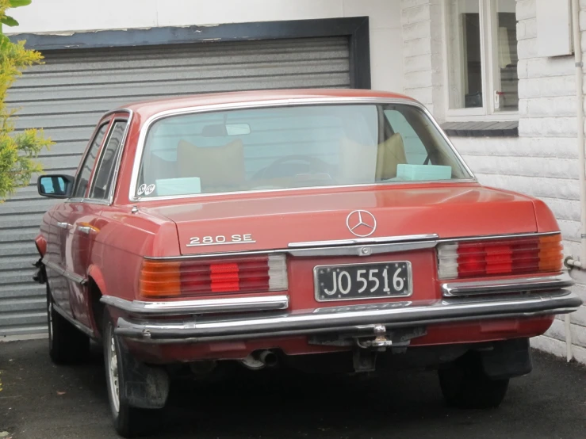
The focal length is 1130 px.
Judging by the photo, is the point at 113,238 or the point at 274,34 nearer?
the point at 113,238

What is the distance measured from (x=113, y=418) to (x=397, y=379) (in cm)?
202

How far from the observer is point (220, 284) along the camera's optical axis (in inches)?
190

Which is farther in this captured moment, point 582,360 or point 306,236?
point 582,360

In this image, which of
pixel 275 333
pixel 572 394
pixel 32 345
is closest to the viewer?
pixel 275 333

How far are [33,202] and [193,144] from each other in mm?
4939

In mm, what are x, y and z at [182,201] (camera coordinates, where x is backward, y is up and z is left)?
(-5527, 87, 540)

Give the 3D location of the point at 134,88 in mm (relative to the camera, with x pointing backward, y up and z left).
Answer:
(-10602, 1233, 1490)

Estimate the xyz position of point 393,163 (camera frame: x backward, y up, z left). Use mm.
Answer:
(-5984, 297, -534)

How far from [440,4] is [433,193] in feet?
15.7

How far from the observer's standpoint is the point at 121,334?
499cm

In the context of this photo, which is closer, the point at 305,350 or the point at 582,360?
the point at 305,350

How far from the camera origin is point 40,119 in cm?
1048

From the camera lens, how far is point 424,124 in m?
6.24

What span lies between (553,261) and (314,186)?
1277 millimetres

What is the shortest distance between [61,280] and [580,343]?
11.0 feet

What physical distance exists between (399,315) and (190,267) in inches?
36.1

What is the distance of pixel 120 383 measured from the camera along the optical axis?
5438 millimetres

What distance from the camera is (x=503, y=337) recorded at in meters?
5.16

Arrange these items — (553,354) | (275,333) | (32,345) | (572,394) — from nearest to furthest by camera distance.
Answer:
(275,333) < (572,394) < (553,354) < (32,345)

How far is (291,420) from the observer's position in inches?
240

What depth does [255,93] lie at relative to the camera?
6.27 m

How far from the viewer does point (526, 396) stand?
6.48m
